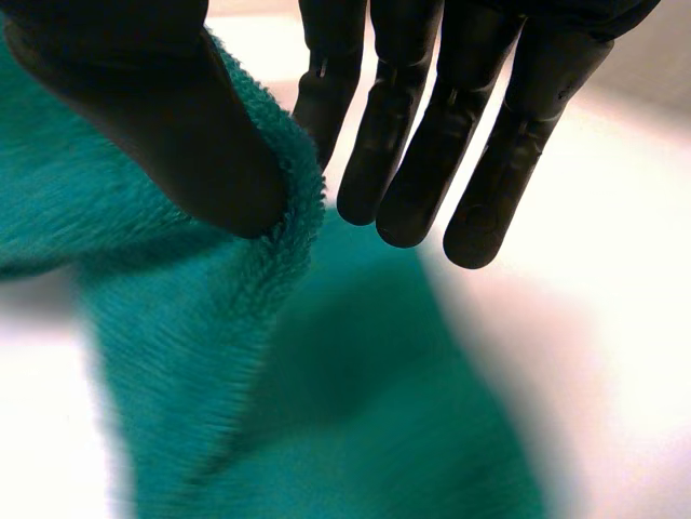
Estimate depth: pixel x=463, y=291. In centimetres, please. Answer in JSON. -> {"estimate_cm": 23.5}
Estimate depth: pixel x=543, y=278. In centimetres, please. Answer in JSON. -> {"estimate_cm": 25.1}
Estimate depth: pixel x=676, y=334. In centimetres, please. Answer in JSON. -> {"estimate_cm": 22.4}
